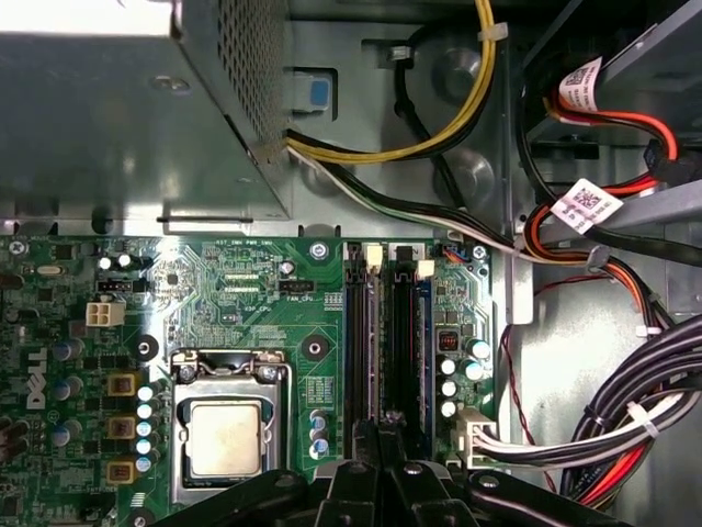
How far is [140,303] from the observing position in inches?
7.59

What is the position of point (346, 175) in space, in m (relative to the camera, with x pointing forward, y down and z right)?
(0.189, -0.041, -0.002)

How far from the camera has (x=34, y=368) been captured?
0.19 metres

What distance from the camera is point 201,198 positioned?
0.513 feet

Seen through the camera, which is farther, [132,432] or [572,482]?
[132,432]

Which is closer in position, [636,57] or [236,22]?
[236,22]

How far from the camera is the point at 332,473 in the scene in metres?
0.10

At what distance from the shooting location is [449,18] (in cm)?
20.9

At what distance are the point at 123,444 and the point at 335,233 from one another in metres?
0.13

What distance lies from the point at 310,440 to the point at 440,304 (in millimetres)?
84

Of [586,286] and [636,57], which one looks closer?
[636,57]

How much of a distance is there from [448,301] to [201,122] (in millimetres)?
142

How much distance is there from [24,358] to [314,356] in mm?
128

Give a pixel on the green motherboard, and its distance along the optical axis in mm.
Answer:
(230, 298), 194 mm

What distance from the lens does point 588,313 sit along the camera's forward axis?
0.22 metres

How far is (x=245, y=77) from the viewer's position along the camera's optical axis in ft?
0.32

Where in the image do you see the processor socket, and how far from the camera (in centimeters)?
[224, 434], 18.6 centimeters

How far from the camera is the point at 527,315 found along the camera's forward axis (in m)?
0.20

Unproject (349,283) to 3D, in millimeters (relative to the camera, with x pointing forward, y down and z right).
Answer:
(187, 6, 0)
